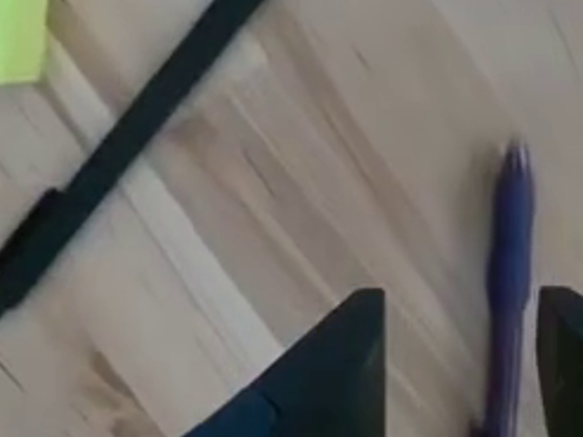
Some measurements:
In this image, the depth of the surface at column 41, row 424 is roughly 235 mm.
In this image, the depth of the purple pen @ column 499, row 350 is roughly 204 mm.
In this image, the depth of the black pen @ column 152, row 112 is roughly 207 mm.
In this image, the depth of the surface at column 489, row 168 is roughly 199 mm.
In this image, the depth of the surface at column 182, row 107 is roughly 209 mm.
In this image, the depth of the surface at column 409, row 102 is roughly 199 mm.
